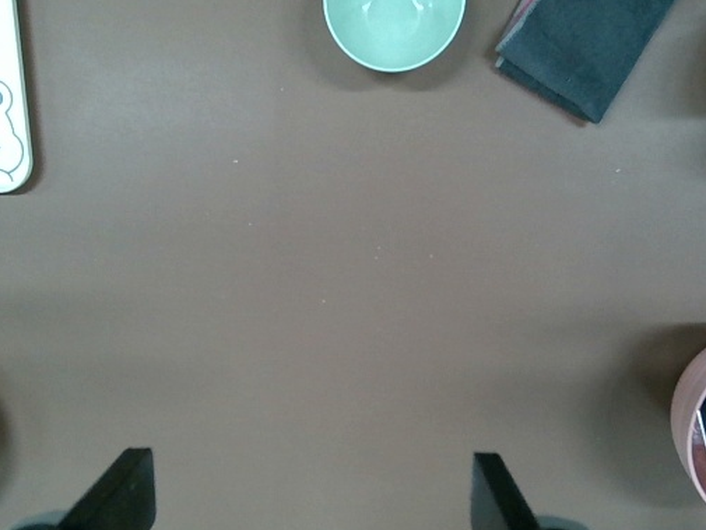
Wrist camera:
<question>How far away does pixel (523, 113) sit from the point where this was shot in m? A rough figure will do.</question>
<answer>About 0.51 meters from the camera.</answer>
<question>Give the depth of pixel (299, 298) relative to the camera. (in m) A rough figure will do.</question>
<answer>Depth: 0.55 meters.</answer>
<question>Looking at this photo, what's the depth of pixel (523, 161) in m? A rough figure will do.</question>
<answer>Around 0.52 meters.</answer>
<question>What's the depth to pixel (351, 255) in m? A rough figure will do.</question>
<answer>It's roughly 0.54 meters from the lens.</answer>
<question>When you look at this picture and think about how far things are from the camera, which would you say is nearer, pixel (506, 513) or pixel (102, 270)?</question>
<answer>Pixel (506, 513), by the look of it.</answer>
<question>Quick one: depth of pixel (359, 0) in m? A rough figure will do.</question>
<answer>I'd say 0.49 meters.</answer>
<question>Next, the distance between pixel (351, 255) and pixel (523, 161). (in m) A rough figure will do.</question>
<answer>They're about 0.19 meters apart.</answer>
<question>What's the distance between pixel (523, 113) and pixel (359, 0) in m? A rough figure will do.</question>
<answer>About 0.18 meters.</answer>
